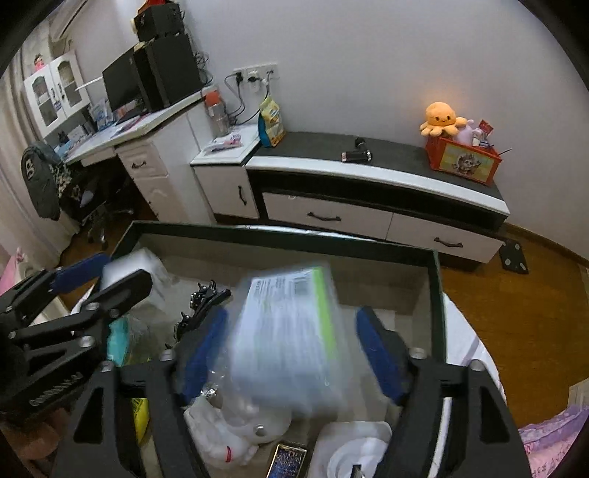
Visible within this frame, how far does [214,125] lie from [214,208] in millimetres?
477

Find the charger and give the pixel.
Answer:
[155, 268]

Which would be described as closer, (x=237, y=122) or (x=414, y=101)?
(x=414, y=101)

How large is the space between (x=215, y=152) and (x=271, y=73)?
0.492 meters

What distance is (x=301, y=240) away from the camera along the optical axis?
0.547ft

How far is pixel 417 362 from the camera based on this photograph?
0.067 metres

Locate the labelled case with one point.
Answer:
[287, 338]

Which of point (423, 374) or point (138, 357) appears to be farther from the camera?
point (138, 357)

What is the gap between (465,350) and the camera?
136 millimetres

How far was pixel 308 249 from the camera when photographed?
0.557ft

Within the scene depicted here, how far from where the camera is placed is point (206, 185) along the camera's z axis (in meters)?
1.084

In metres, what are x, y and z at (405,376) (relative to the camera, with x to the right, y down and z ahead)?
(0.041, 0.044, 0.064)

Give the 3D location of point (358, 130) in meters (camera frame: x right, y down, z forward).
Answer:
(0.342, -0.610, 0.985)

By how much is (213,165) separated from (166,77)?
52.9 centimetres

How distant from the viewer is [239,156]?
3.021 feet

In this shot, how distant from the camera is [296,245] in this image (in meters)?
0.170

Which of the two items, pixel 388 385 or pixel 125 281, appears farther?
pixel 125 281

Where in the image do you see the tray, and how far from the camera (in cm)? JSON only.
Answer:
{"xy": [280, 239], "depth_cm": 17.1}

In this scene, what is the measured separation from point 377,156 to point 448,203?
0.362 meters

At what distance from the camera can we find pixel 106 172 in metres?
1.220
